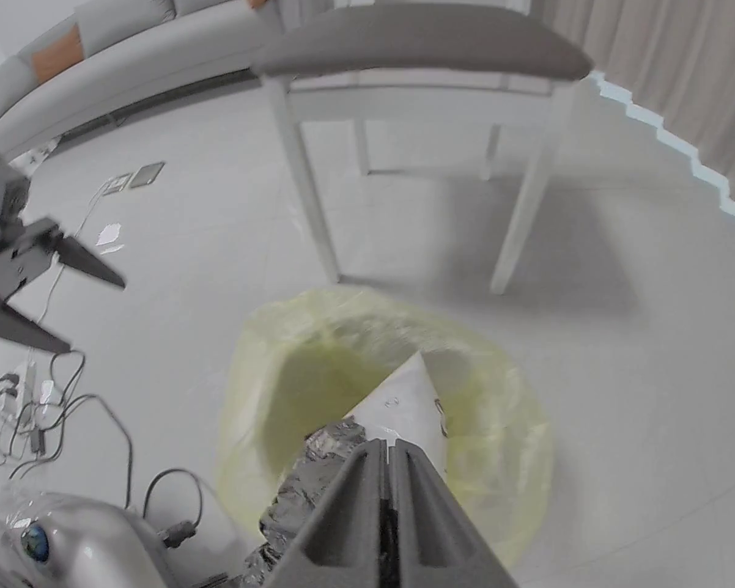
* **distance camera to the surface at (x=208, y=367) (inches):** 23
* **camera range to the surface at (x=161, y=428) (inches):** 20
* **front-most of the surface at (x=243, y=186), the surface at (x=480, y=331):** surface at (x=480, y=331)
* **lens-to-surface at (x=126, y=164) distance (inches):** 45
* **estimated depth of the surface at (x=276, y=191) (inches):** 34
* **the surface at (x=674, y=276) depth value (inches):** 22
